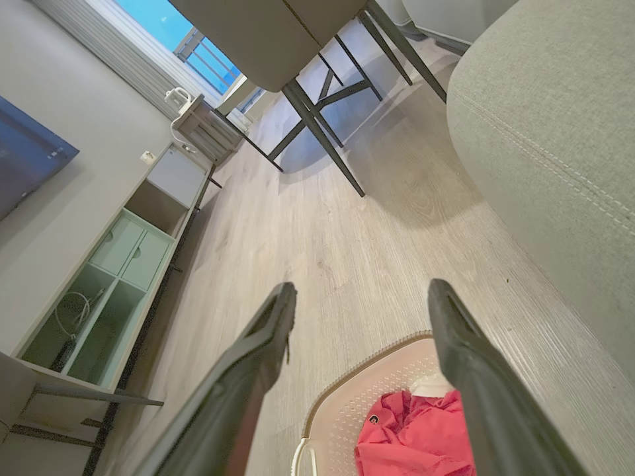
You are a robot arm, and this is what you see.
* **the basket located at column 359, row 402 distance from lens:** 0.52 m.
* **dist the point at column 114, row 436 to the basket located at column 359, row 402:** 1.47 m.
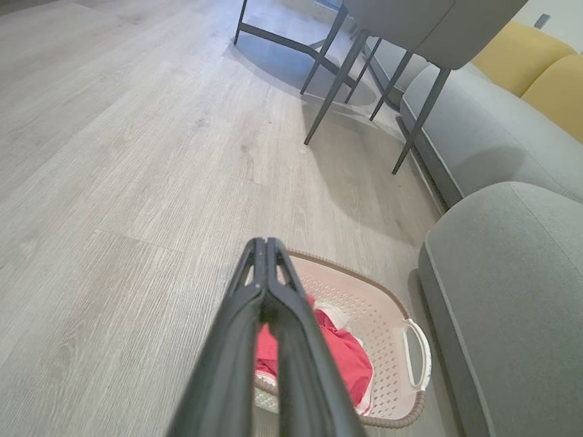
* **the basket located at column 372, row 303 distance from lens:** 0.56 m.
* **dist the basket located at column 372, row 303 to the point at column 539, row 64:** 1.97 m.
